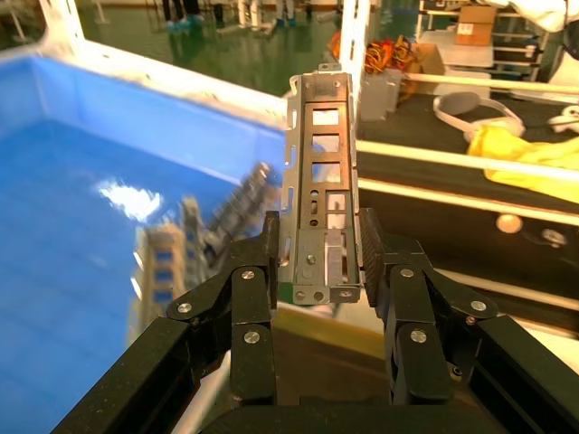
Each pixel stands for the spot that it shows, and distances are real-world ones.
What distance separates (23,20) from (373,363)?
5.768 m

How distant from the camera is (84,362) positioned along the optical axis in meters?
0.249

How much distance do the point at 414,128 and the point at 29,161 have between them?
1.185 metres

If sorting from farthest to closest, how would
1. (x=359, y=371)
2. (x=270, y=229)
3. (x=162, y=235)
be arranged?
(x=359, y=371) → (x=162, y=235) → (x=270, y=229)

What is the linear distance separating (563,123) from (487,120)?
27.6 centimetres

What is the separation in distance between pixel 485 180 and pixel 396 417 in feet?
3.616

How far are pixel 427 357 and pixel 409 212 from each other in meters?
1.567

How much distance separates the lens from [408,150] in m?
1.063

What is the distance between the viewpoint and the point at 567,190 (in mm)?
952

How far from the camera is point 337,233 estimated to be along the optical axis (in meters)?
0.159

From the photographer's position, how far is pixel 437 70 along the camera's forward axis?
1793 mm

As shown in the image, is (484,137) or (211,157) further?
(484,137)

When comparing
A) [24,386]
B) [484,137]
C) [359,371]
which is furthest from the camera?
[484,137]

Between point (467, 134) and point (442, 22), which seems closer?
point (467, 134)

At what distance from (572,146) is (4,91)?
1210 mm

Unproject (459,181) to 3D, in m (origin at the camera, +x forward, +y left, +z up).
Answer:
(1.048, -0.457, 0.096)

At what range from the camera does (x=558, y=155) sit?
101.7 cm

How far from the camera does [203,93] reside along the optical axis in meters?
0.636

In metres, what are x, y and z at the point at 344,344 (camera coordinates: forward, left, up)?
(0.570, -0.080, -0.186)

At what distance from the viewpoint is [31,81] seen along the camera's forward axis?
447mm

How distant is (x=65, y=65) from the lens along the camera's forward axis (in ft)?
1.478

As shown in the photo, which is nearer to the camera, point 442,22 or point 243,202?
point 243,202

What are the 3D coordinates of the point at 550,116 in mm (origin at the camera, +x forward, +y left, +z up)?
(1361, -920, 355)
